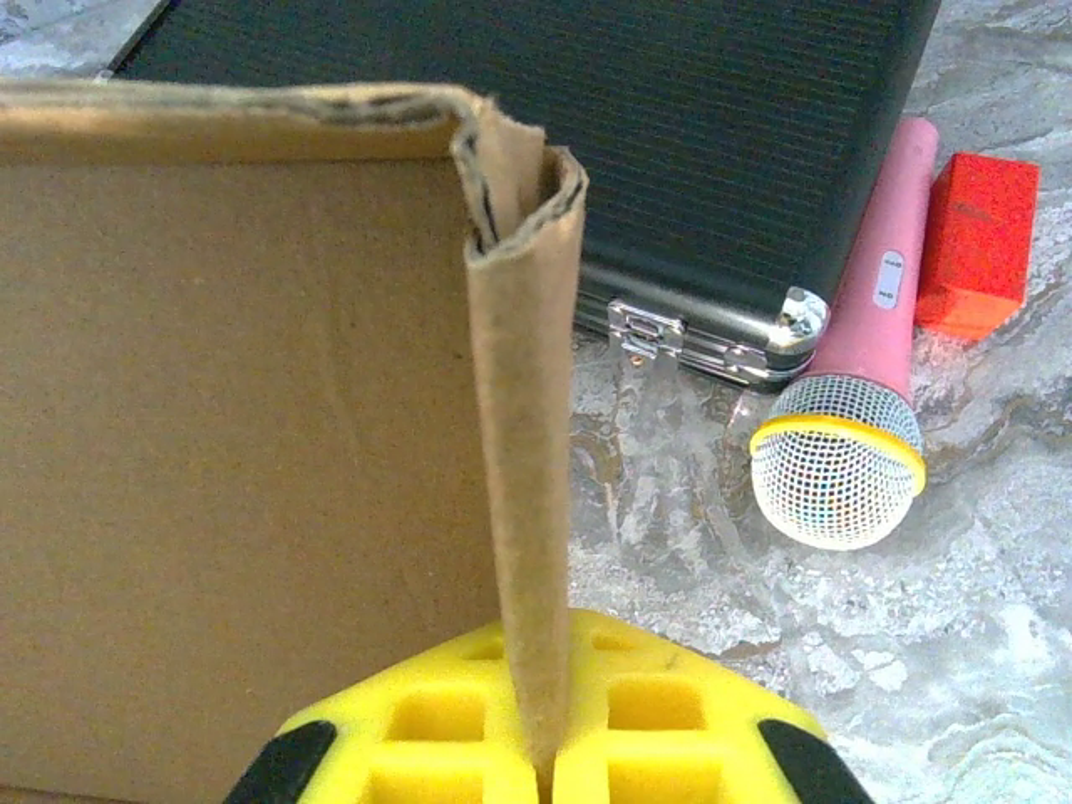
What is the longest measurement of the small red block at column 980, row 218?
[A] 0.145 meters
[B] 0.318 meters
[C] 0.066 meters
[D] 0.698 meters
[C]
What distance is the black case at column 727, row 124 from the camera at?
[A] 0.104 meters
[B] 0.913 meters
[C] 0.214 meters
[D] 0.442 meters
[C]
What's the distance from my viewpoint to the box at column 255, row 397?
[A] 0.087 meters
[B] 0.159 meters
[A]
